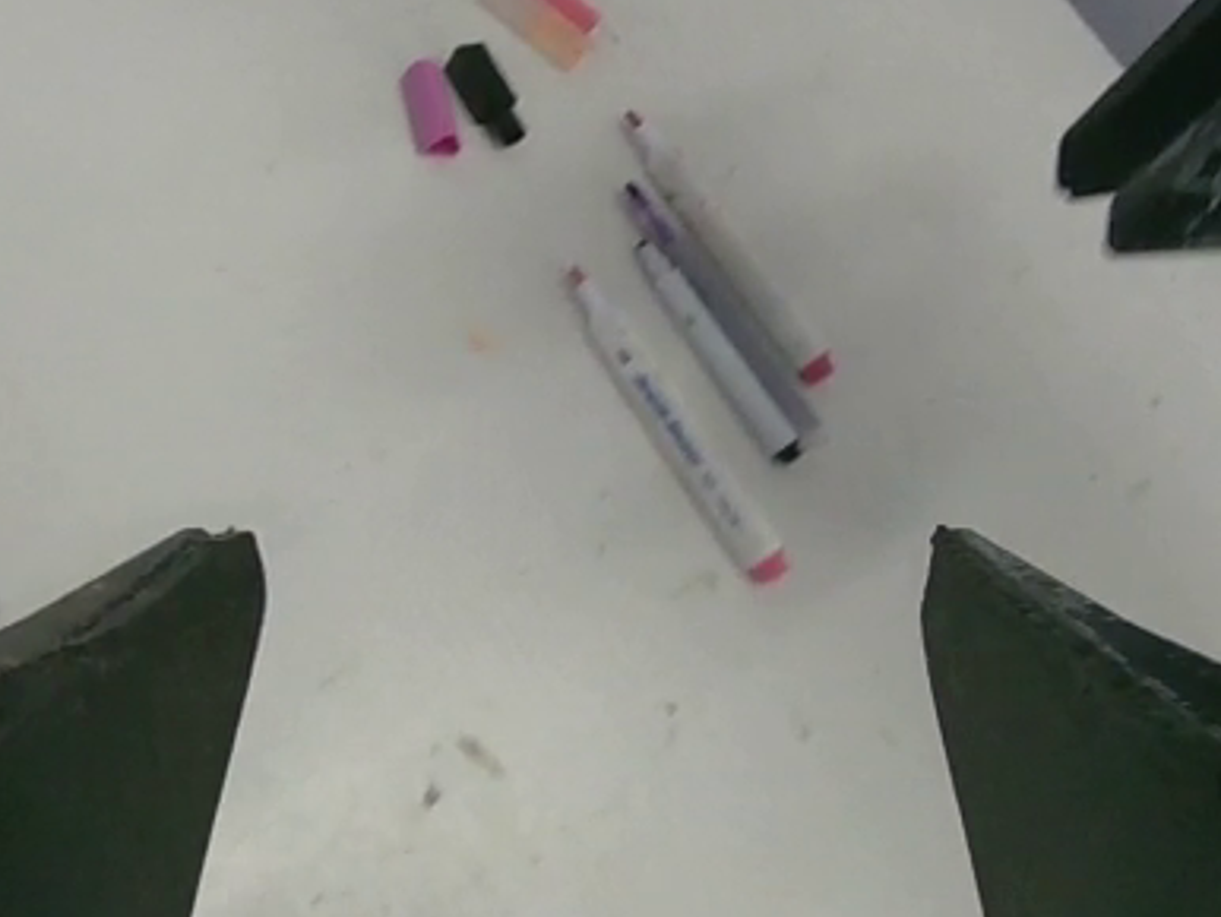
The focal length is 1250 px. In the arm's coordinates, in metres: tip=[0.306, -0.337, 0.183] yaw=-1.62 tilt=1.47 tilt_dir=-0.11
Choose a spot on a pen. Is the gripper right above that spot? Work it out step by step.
Pen: at (732, 516)
Where the gripper would land: (253, 846)
Error right in the image ≈ 0.121 m
Error up in the image ≈ 0.104 m
Image right, in the arm's axes = (cos(yaw), sin(yaw)) = (cos(-1.62), sin(-1.62)) = (-0.049, -0.999)
Image up, in the arm's axes = (-sin(yaw), cos(yaw)) = (0.999, -0.049)
Move = error right · image right + error up · image up = 0.121 · (-0.049, -0.999) + 0.104 · (0.999, -0.049) = (0.098, -0.126) m
Goal = tip + move = (0.306, -0.337) + (0.098, -0.126) = (0.404, -0.463) m
Length of the move = √(0.098² + (-0.126)²) = 0.160 m
Lined up (within 0.02 m)? 0.160 ≥ 0.02, so no
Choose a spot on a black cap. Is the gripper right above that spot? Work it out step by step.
Black cap: at (479, 83)
Where the gripper would land: (253, 846)
Error right in the image ≈ 0.030 m
Error up in the image ≈ 0.231 m
Image right, in the arm's axes = (cos(yaw), sin(yaw)) = (cos(-1.62), sin(-1.62)) = (-0.049, -0.999)
Image up, in the arm's axes = (-sin(yaw), cos(yaw)) = (0.999, -0.049)
Move = error right · image right + error up · image up = 0.030 · (-0.049, -0.999) + 0.231 · (0.999, -0.049) = (0.229, -0.041) m
Goal = tip + move = (0.306, -0.337) + (0.229, -0.041) = (0.535, -0.378) m
Length of the move = √(0.229² + (-0.041)²) = 0.233 m
Lined up (within 0.02 m)? 0.233 ≥ 0.02, so no
